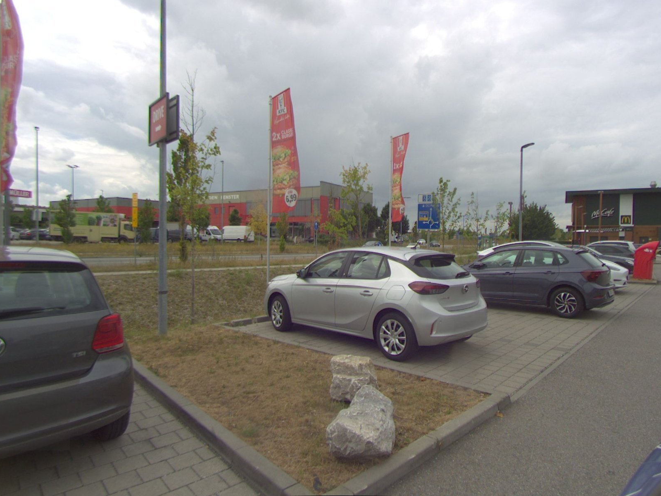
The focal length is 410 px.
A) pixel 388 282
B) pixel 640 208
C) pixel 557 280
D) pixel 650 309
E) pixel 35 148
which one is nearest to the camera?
pixel 388 282

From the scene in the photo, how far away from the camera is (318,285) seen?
6392mm

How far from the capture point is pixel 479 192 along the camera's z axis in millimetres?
27493

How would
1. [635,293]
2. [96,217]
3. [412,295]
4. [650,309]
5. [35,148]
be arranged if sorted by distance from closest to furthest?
[412,295] < [650,309] < [635,293] < [35,148] < [96,217]

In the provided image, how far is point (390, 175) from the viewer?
2002 centimetres

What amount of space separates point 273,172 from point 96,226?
3749cm

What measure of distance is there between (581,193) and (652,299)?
63.0 meters

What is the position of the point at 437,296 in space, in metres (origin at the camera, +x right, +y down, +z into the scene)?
(1.35, 0.58, 5.13)

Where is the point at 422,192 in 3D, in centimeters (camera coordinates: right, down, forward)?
(932, -537, 4120)

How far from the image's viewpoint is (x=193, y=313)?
1169 cm

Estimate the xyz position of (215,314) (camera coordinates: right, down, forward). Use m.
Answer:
(-3.87, 2.17, 13.99)

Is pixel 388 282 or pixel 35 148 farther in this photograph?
pixel 35 148

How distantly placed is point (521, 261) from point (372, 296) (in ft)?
16.4

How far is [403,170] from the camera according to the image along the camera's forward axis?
18.8 m

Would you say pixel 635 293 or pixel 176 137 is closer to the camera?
pixel 176 137

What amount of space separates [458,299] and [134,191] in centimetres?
1744

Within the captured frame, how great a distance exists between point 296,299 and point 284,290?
0.34 m

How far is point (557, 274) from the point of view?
846 centimetres

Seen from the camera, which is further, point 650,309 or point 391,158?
point 391,158

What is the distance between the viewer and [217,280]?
15813mm

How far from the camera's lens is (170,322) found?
12.9 meters

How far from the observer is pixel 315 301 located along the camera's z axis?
6.48 metres

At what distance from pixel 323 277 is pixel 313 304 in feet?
1.54
